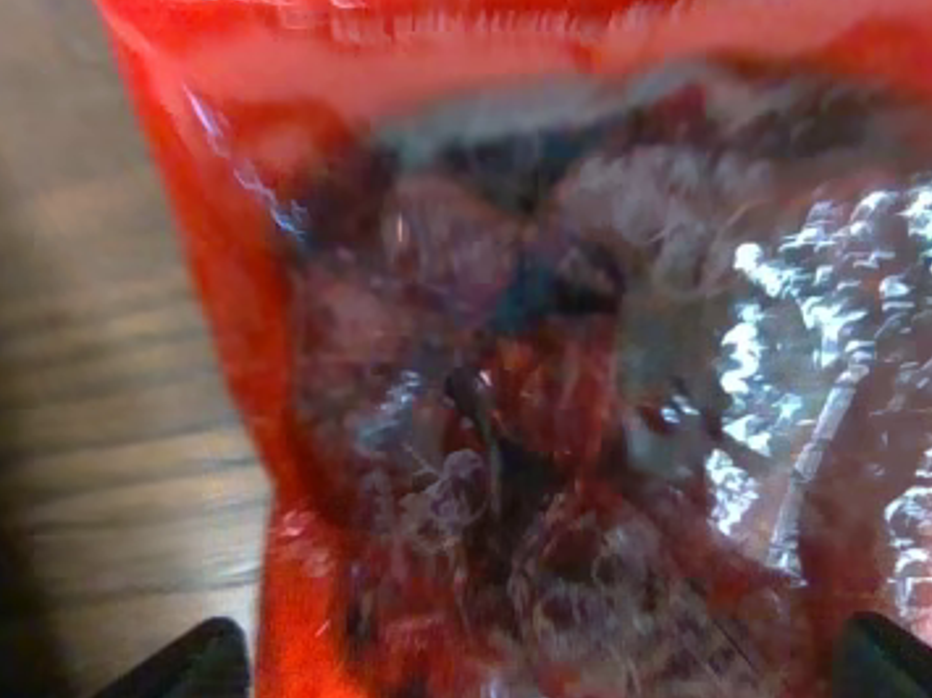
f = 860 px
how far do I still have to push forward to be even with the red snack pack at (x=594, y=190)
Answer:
1.5 centimeters forward.
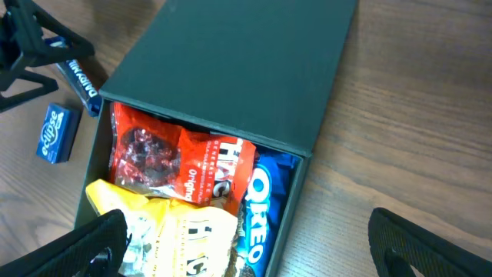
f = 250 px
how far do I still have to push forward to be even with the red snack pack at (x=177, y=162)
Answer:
13.4 centimeters forward.
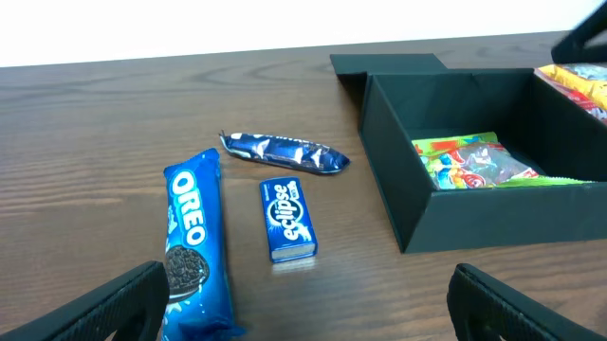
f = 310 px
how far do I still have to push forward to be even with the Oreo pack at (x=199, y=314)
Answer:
5.8 centimeters forward.
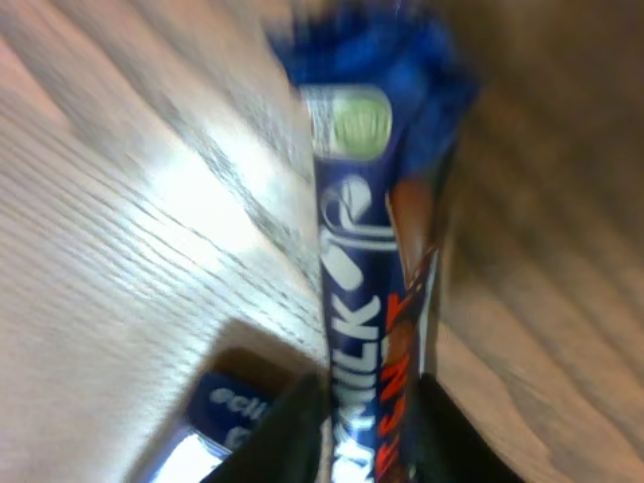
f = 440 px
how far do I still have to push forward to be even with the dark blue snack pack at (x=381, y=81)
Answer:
1.4 centimeters forward.
